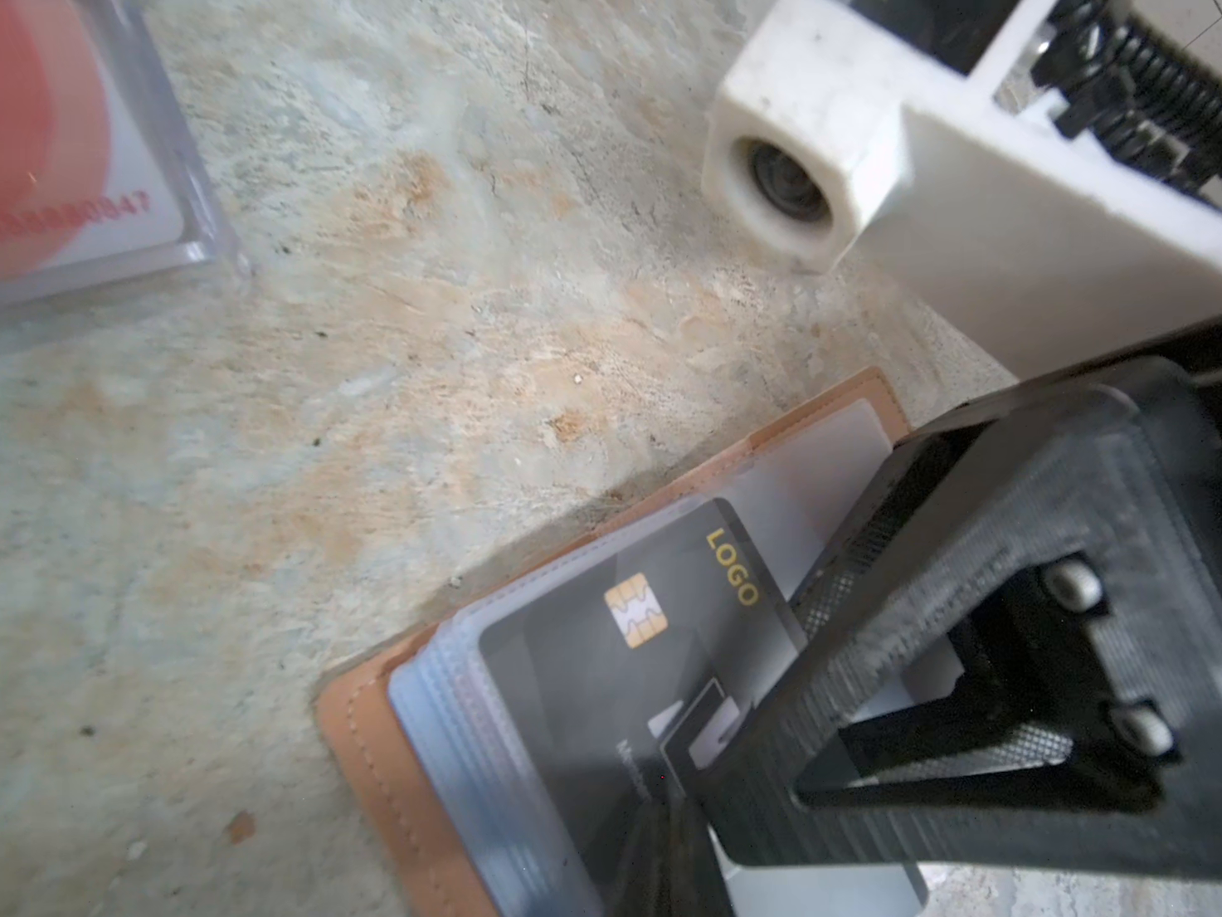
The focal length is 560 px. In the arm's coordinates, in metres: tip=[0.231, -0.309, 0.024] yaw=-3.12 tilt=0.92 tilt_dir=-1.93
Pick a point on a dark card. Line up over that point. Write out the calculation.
Dark card: pixel (613, 665)
Where the gripper would land: (640, 810)
Error right in the image ≈ -0.010 m
Error up in the image ≈ 0.024 m
Image right, in the arm's axes = (cos(yaw), sin(yaw)) = (cos(-3.12), sin(-3.12)) = (-1.000, -0.022)
Image up, in the arm's axes = (-sin(yaw), cos(yaw)) = (0.022, -1.000)
Move = error right × image right + error up × image up = -0.010 × (-1.000, -0.022) + 0.024 × (0.022, -1.000) = (0.011, -0.024) m
Target = tip + move = (0.231, -0.309) + (0.011, -0.024) = (0.242, -0.333) m
Length of the move = √(0.011² + (-0.024)²) = 0.026 m
Lined up before moving (within 0.02 m)? 0.026 ≥ 0.02, so no
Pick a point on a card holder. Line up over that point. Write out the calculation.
Card holder: pixel (377, 782)
Where the gripper would land: (640, 810)
Error right in the image ≈ -0.046 m
Error up in the image ≈ 0.007 m
Image right, in the arm's axes = (cos(yaw), sin(yaw)) = (cos(-3.12), sin(-3.12)) = (-1.000, -0.022)
Image up, in the arm's axes = (-sin(yaw), cos(yaw)) = (0.022, -1.000)
Move = error right × image right + error up × image up = -0.046 × (-1.000, -0.022) + 0.007 × (0.022, -1.000) = (0.046, -0.006) m
Target = tip + move = (0.231, -0.309) + (0.046, -0.006) = (0.277, -0.315) m
Length of the move = √(0.046² + (-0.006)²) = 0.046 m
Lined up before moving (within 0.02 m)? 0.046 ≥ 0.02, so no
